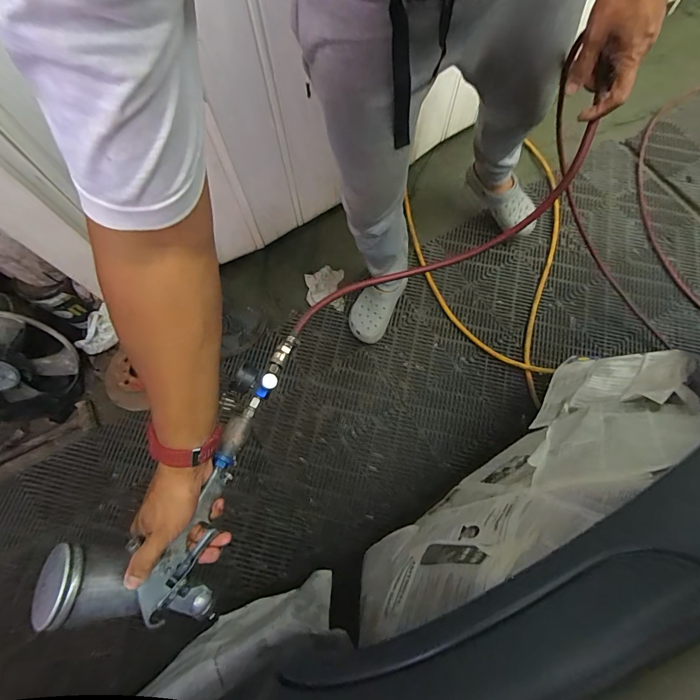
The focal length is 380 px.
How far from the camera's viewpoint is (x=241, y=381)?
1.625ft

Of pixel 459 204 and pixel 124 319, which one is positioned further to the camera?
pixel 459 204

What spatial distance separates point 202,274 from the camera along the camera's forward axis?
1.099 feet

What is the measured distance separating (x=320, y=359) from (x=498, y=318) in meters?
0.570

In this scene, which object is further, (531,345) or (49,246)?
(531,345)

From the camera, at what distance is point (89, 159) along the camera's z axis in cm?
22.9

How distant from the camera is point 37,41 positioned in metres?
0.180

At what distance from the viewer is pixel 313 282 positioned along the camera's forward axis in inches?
48.26

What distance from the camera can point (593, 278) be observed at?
123.6 centimetres

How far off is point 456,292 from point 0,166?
1098mm

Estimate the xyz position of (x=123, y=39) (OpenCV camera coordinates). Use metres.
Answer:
(-0.111, -0.152, 0.186)

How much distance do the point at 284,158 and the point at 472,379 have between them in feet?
2.628

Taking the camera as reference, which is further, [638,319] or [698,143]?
[698,143]

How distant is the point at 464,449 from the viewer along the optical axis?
1079 mm

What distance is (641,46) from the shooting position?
0.425 metres

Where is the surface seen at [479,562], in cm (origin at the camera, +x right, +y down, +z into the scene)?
(16.2, 26.5, 47.4)

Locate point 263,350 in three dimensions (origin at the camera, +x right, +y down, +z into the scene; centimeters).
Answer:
(-26.3, 0.3, 115.5)

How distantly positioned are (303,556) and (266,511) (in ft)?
0.489

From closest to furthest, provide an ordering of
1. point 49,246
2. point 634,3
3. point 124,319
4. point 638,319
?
point 124,319 < point 634,3 < point 49,246 < point 638,319

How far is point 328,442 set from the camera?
42.75 inches

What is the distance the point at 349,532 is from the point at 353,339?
538 mm

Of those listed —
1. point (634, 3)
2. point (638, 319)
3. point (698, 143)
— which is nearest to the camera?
point (634, 3)

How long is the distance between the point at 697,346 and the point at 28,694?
199.4 cm
